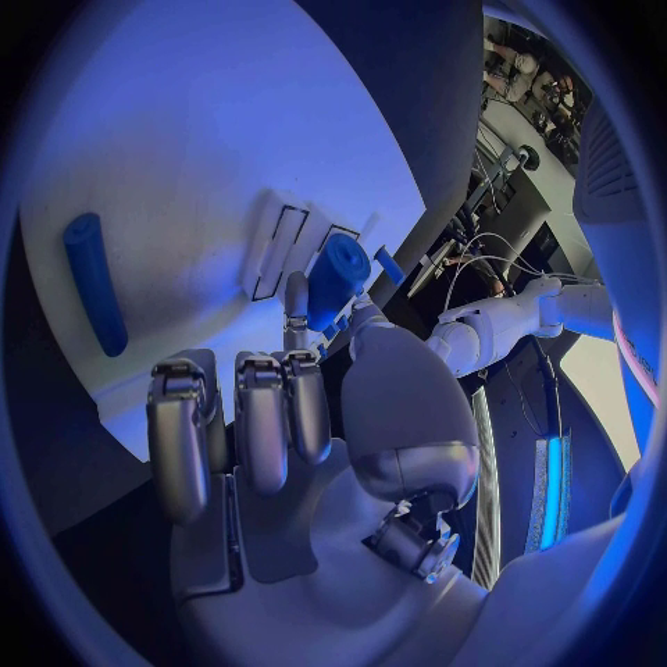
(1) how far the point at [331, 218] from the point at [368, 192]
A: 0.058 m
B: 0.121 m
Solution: A
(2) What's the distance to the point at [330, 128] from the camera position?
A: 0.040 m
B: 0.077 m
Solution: B
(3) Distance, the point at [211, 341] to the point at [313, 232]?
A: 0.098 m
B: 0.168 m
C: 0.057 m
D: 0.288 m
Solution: A
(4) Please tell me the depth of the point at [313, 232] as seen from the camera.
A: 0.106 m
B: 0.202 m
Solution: A
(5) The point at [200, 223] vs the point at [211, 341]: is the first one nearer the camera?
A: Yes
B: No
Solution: A
